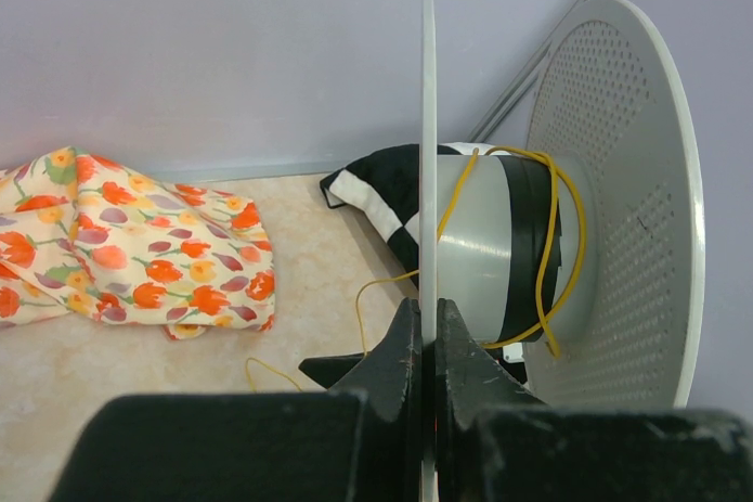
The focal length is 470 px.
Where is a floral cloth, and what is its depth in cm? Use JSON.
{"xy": [121, 248], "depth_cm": 50.7}
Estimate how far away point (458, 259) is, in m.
0.165
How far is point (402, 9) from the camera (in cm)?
65.9
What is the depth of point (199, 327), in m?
0.560
